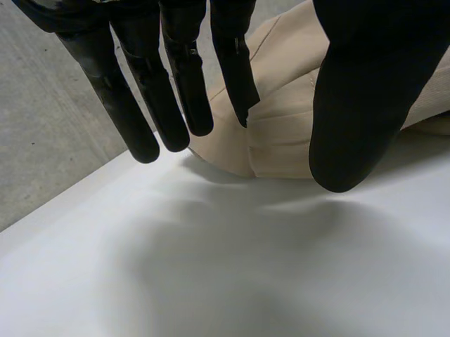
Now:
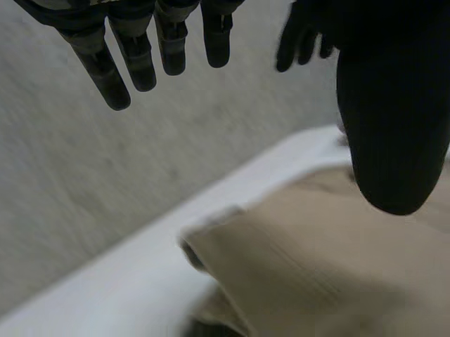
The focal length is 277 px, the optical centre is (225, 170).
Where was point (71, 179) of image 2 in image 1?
[69, 78]
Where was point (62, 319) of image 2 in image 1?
[89, 194]
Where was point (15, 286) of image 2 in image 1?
[31, 187]
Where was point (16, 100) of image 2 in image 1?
out of view
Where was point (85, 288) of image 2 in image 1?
[104, 176]
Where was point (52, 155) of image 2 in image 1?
[44, 50]
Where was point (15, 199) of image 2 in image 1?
[13, 96]
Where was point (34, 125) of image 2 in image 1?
[17, 13]
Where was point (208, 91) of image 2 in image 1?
out of view
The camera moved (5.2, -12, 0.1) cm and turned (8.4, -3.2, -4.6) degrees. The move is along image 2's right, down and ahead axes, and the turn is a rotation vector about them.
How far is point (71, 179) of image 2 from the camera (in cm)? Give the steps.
Same point in image 1: (69, 78)
Lens distortion: small
Corrected for the turn = (69, 78) rotated by (-8.4, 3.2, 4.6) degrees = (100, 113)
Shift in y = 113 - 179 = -66 px
Pixels from centre = 113 - 170 = -57 px
Depth = (focal length * move down - pixels from centre * move ahead) / shift = (277 * (-12) - (-57) * 0.1) / (-66) = (-3324 - (-5.7)) / (-66) = -3318.3 / (-66) = 50.3 cm
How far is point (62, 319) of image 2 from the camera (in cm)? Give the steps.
Same point in image 1: (89, 194)
Lens distortion: small
Corrected for the turn = (89, 194) rotated by (-8.4, 3.2, 4.6) degrees = (102, 224)
Shift in y = 224 - 319 = -95 px
Pixels from centre = 224 - 170 = 54 px
Depth = (focal length * move down - pixels from centre * move ahead) / shift = (277 * (-12) - 54 * 0.1) / (-95) = (-3324 - 5.4) / (-95) = -3329.4 / (-95) = 35.0 cm
